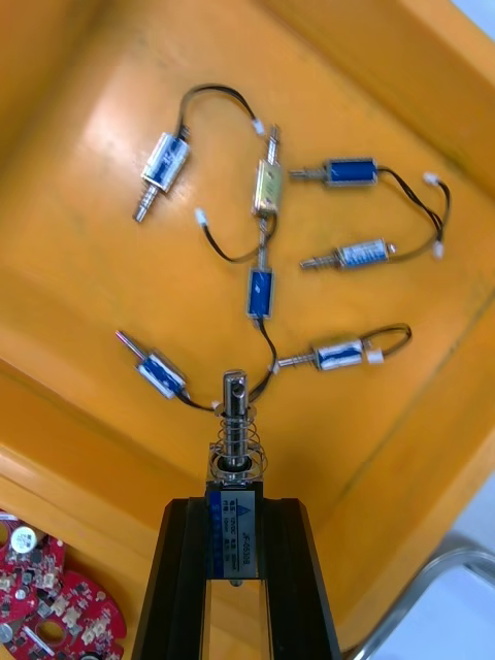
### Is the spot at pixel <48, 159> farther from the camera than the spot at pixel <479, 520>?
nope

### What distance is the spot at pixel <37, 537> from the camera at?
around 244 mm

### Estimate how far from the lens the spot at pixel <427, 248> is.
around 266 mm

